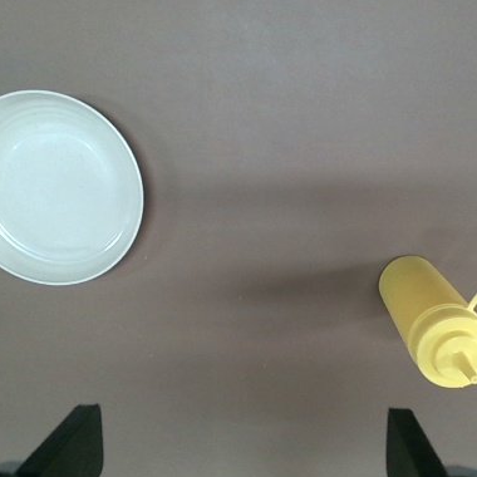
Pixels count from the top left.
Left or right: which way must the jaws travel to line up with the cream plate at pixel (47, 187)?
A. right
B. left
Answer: B
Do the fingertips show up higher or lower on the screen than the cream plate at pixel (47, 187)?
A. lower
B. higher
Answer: A
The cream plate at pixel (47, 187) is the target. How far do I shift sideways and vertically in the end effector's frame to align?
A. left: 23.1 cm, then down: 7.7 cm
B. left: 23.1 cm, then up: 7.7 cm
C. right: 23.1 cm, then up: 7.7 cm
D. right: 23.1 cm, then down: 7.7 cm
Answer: B
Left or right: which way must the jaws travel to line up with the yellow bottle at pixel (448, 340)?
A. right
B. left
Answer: A
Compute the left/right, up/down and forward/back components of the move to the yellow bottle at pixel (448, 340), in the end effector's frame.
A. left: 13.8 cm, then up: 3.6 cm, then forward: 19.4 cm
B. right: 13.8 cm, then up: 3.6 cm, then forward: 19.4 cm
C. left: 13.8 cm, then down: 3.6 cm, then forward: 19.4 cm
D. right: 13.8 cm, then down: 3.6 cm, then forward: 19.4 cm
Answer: D
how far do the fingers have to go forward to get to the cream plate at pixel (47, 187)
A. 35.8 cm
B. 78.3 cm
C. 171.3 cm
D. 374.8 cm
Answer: A
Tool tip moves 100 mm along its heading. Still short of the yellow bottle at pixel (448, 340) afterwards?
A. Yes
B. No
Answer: A
